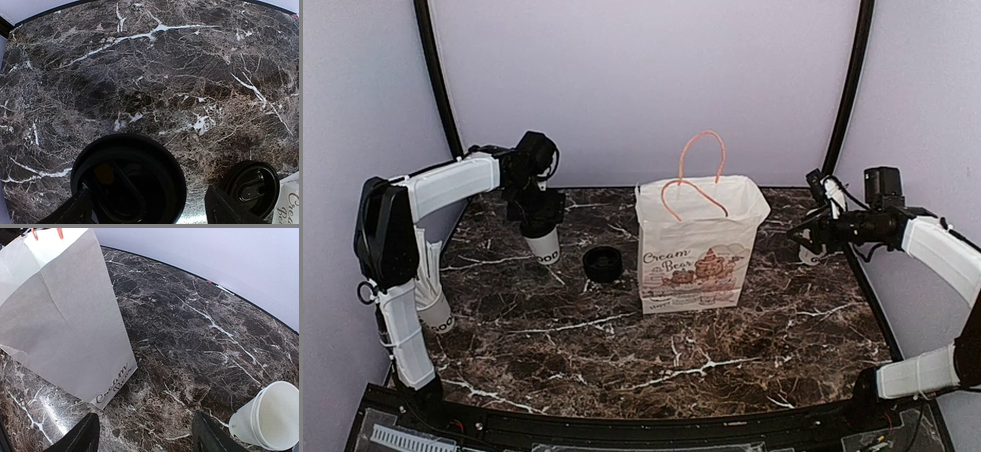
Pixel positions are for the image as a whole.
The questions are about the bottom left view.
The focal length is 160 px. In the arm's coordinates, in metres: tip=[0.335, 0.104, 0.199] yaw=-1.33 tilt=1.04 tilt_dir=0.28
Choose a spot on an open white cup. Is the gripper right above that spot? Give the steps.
Open white cup: at (273, 414)
Where the gripper would land: (154, 429)
Gap right in the image ≈ 0.145 m
Gap up in the image ≈ -0.009 m (measured in the arm's xy plane; from this camera angle, the point appears above the landing spot)
Image right, in the arm's axes = (cos(yaw), sin(yaw)) = (cos(-1.33), sin(-1.33)) = (0.238, -0.971)
Image up, in the arm's axes = (-sin(yaw), cos(yaw)) = (0.971, 0.238)
Move = gap right × image right + gap up × image up = 0.145 × (0.238, -0.971) + (-0.009) × (0.971, 0.238) = (0.026, -0.143) m
Target = tip + move = (0.335, 0.104) + (0.026, -0.143) = (0.361, -0.039) m
Length of the move = √(0.026² + (-0.143)²) = 0.145 m
Lined up (within 0.02 m)? 0.145 ≥ 0.02, so no
